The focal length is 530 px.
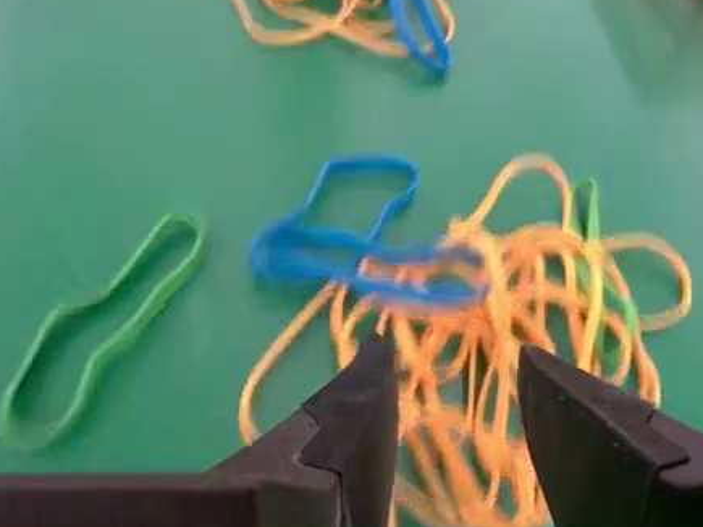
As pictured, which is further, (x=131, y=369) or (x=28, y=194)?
(x=28, y=194)

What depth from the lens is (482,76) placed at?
0.25 meters

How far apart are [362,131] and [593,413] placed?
170 millimetres

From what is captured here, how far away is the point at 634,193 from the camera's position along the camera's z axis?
215 mm

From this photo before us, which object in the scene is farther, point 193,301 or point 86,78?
point 86,78

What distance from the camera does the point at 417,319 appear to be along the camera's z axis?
0.16 metres

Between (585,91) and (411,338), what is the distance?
0.17m

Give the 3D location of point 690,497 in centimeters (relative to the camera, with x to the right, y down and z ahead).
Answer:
(3.5, 2.4, 5.0)

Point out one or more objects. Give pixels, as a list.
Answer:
- green band [102, 351]
- blue band [351, 238]

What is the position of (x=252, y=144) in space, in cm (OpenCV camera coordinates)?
(-3.7, -4.6, 21.0)

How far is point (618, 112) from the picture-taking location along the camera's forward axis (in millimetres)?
243

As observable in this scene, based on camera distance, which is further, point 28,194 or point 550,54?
point 550,54

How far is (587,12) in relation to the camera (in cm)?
29.0

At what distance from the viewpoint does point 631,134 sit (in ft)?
0.77

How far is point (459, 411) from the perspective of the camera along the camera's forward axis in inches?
6.04

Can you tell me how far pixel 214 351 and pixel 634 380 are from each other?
13.6 cm

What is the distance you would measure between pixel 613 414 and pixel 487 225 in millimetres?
135

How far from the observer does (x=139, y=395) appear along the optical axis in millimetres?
154
